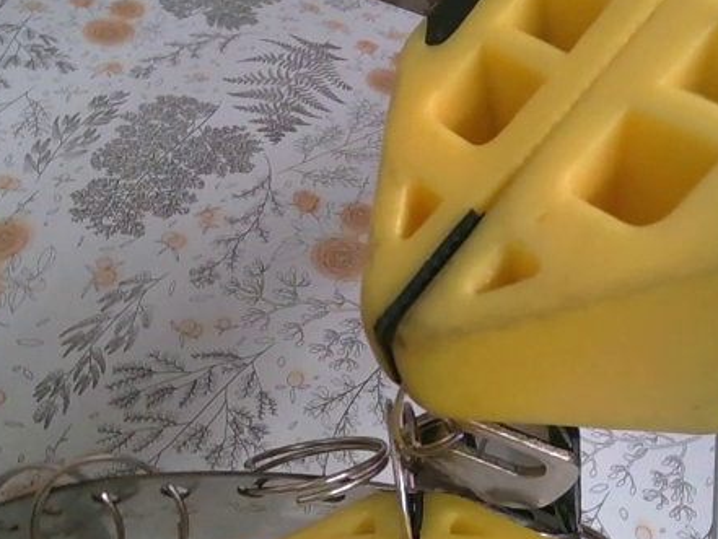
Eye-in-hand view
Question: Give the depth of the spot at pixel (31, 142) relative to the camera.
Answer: 449 mm or so.

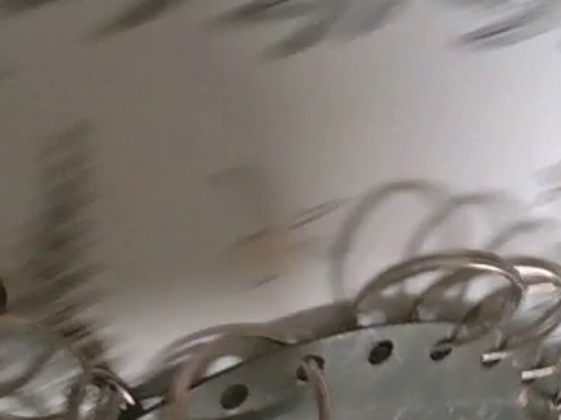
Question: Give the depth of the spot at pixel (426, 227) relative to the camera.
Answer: 104 mm or so.

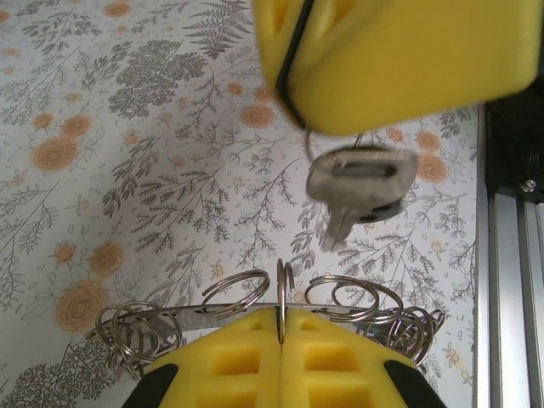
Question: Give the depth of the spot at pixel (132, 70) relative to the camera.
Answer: 422 mm or so.

